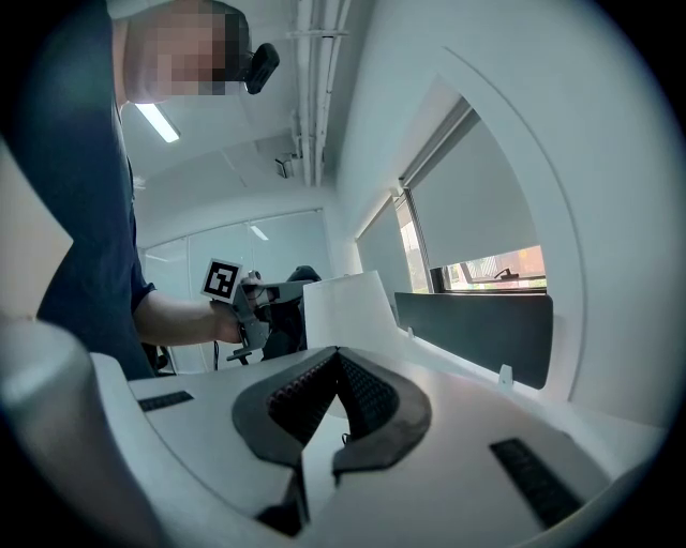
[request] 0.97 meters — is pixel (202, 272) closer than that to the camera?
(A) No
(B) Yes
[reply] (A)
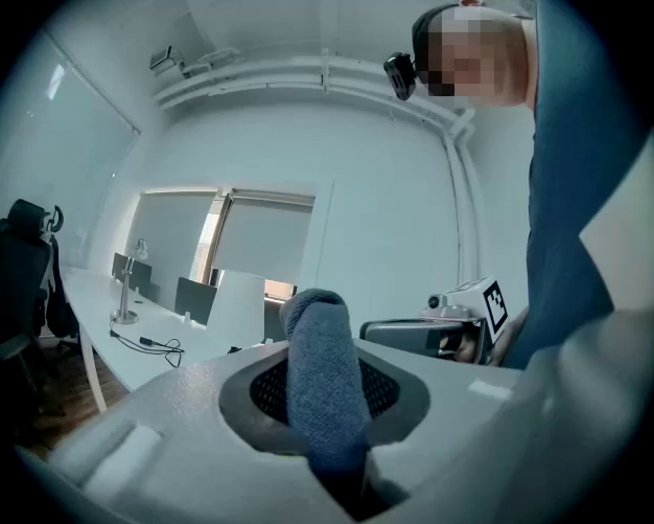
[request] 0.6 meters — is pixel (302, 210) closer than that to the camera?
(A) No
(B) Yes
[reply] (A)
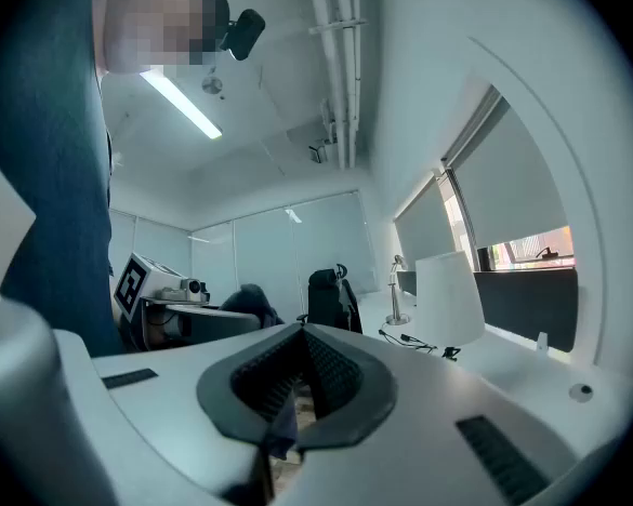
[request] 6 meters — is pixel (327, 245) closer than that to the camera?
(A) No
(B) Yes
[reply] (B)
